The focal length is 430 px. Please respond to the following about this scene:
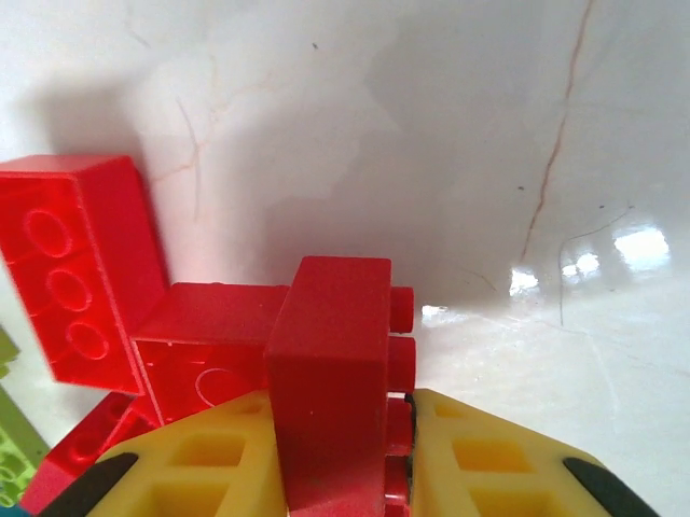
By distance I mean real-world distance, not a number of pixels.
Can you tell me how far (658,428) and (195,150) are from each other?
141mm

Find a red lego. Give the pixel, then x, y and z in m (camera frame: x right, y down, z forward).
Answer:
(329, 344), at (-0.002, 0.013, 0.065)

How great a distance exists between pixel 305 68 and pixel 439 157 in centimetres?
3.6

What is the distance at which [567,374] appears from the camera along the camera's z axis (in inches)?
4.35

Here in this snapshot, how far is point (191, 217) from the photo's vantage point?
0.117 metres

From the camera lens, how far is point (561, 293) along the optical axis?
0.333 ft

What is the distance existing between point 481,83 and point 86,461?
15.7 centimetres

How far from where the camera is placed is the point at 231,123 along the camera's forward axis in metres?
0.103

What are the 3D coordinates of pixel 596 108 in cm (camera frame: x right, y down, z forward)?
(5.0, -3.0, 8.3)

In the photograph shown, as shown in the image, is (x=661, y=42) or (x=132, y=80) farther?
(x=132, y=80)

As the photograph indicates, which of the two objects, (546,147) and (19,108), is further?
(19,108)

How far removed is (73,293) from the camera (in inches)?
4.37

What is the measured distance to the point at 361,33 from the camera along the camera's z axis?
0.288ft

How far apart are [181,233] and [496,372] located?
9.6 cm

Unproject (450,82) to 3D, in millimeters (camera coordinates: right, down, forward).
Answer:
(22, -37, 88)

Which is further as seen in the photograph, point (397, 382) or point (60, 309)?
point (60, 309)

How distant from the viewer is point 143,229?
0.377ft

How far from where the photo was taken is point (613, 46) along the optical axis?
0.078 m
